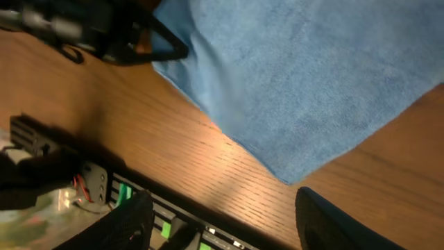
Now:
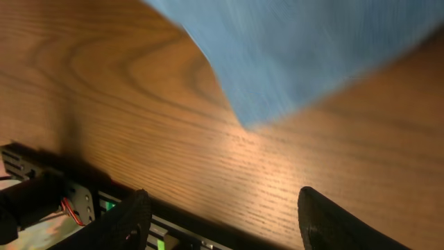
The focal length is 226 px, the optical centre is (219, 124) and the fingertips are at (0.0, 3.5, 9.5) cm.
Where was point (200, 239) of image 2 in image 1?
[205, 224]
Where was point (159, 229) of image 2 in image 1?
[168, 213]
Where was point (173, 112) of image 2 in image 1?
[200, 118]
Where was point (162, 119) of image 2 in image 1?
[189, 121]
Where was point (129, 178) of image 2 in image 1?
[144, 166]
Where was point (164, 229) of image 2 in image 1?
[173, 213]
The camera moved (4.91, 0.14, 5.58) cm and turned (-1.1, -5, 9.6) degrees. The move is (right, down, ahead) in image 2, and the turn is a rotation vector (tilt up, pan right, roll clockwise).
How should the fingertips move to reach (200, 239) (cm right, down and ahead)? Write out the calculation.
Match in image 1: (205, 224)
Lens distortion: small
Without the rotation = (205, 224) rotated by (1.1, 5, -9.6) degrees = (241, 218)
Shift in x = 241 − 200 = 41 px
Pixels from centre = 241 − 219 = 22 px
Depth = (focal length × move right − pixels from centre × move ahead) / shift = (226 × 4.91 − 22 × 5.58) / 41 = (1109.66 − 122.76) / 41 = 986.9 / 41 = 24.1 cm
Right of the camera ≈ -2.1 cm
Down from the camera ≈ 12.5 cm
Offset = (right, down, depth) − fingertips = (-2.1, 12.5, 24.1) − (0.0, 3.5, 9.5) = (-2.1, 9.0, 14.6) cm
If I closed now, would that point be between the fingertips? no
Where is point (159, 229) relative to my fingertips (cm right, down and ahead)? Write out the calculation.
Match in image 1: (168, 213)
Lens distortion: small
Without the rotation = (168, 213) rotated by (1.1, 5, -9.6) degrees = (203, 212)
Shift in x = 203 − 159 = 44 px
Pixels from centre = 203 − 219 = -16 px
Depth = (focal length × move right − pixels from centre × move ahead) / shift = (226 × 4.91 − (-16) × 5.58) / 44 = (1109.66 − (-89.28)) / 44 = 1198.94 / 44 = 27.2 cm
Right of the camera ≈ -7.3 cm
Down from the camera ≈ 12.9 cm
Offset = (right, down, depth) − fingertips = (-7.3, 12.9, 27.2) − (0.0, 3.5, 9.5) = (-7.3, 9.4, 17.7) cm
If I closed now, would that point be between the fingertips? no
